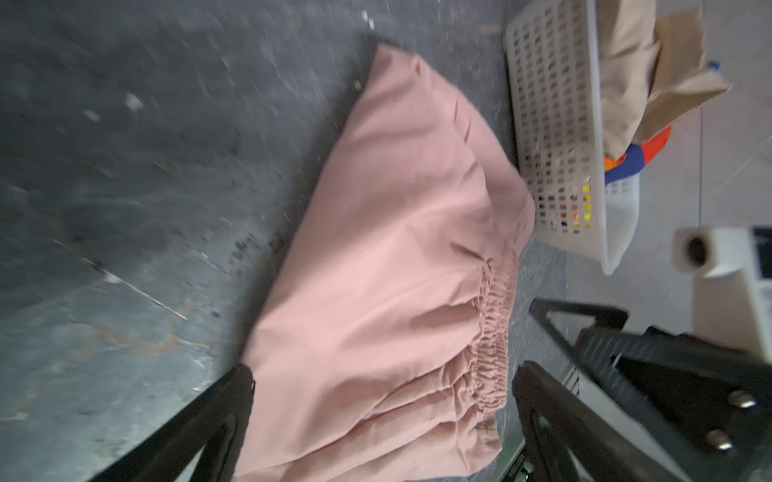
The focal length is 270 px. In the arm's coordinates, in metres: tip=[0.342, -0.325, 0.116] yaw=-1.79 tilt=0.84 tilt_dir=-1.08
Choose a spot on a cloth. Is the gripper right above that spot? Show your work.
Cloth: at (376, 352)
Spot straight below the gripper: (294, 332)
Offset right in the image ≈ 0.060 m
Offset up in the image ≈ -0.025 m
Image right, in the arm's axes = (cos(yaw), sin(yaw)) = (cos(-1.79), sin(-1.79)) = (-0.217, -0.976)
Image up, in the arm's axes = (-sin(yaw), cos(yaw)) = (0.976, -0.217)
Move = offset right × image right + offset up × image up = 0.060 × (-0.217, -0.976) + (-0.025) × (0.976, -0.217) = (-0.037, -0.053) m
Goal = tip + move = (0.342, -0.325) + (-0.037, -0.053) = (0.305, -0.378) m
Length of the move = √((-0.037)² + (-0.053)²) = 0.065 m
Lined up (within 0.02 m)? 0.065 ≥ 0.02, so no
